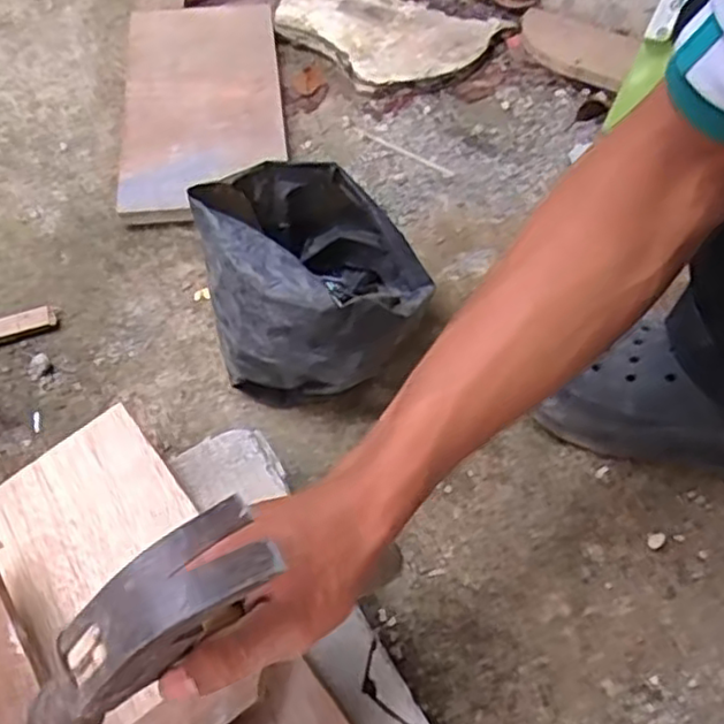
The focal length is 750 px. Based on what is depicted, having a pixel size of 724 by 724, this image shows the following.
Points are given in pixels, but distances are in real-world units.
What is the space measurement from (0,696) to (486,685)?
0.31 metres

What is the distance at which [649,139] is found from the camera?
0.37m

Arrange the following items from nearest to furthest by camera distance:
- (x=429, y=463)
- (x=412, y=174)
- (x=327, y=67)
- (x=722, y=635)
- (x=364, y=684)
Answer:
(x=429, y=463) < (x=364, y=684) < (x=722, y=635) < (x=412, y=174) < (x=327, y=67)

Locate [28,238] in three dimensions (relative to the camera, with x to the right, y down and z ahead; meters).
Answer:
(-0.338, -0.125, 0.741)

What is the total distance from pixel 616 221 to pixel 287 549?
223 millimetres

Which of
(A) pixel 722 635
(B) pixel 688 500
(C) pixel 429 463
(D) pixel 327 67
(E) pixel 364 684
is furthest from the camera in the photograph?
(D) pixel 327 67

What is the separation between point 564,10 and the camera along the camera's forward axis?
0.93m

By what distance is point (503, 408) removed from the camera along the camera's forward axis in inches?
15.03

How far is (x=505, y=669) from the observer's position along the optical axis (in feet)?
1.73

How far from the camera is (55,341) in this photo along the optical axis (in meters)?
0.67

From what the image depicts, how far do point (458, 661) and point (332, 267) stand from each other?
350 mm

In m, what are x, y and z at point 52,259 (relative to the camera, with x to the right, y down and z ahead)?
(-0.304, -0.101, 0.720)

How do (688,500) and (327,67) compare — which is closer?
(688,500)

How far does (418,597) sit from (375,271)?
0.941 ft

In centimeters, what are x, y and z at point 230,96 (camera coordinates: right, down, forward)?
(-14.9, -30.2, 84.2)

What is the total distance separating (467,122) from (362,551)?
618 mm

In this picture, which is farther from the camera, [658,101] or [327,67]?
[327,67]

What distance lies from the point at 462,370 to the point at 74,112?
0.68 metres

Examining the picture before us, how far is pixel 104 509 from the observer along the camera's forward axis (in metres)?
0.49

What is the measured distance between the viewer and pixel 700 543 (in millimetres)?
577

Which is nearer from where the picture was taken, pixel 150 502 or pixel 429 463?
pixel 429 463

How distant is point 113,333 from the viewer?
0.68 meters

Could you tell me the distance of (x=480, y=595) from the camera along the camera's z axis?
1.826 feet
